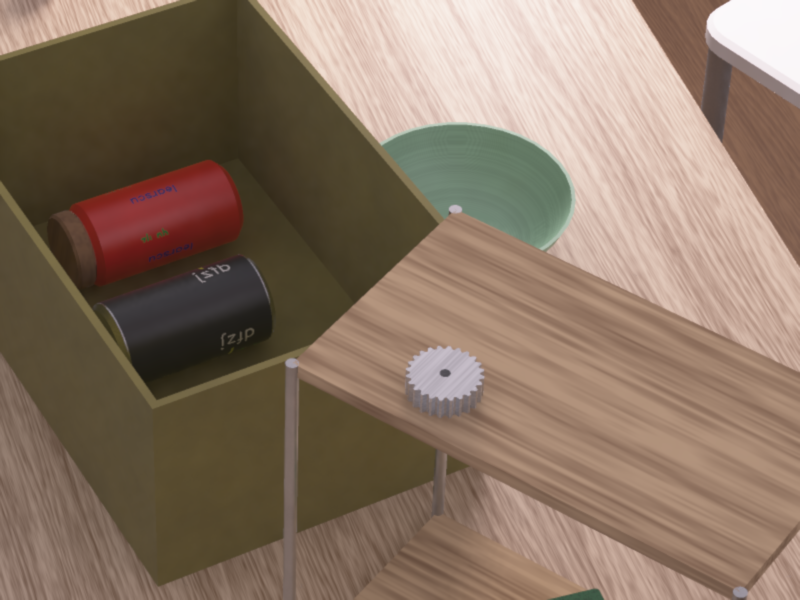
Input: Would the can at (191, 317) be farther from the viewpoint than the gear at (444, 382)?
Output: Yes
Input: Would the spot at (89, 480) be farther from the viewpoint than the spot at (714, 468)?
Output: Yes
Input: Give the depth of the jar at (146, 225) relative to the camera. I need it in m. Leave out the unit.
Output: 2.28
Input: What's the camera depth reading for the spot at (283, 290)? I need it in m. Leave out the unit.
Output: 2.32
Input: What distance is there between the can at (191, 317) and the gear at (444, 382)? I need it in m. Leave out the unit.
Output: 0.43
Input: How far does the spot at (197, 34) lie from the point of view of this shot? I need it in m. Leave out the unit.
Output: 2.33
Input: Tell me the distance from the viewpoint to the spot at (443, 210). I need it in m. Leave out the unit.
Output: 2.39
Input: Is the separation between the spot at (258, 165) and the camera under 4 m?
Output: Yes
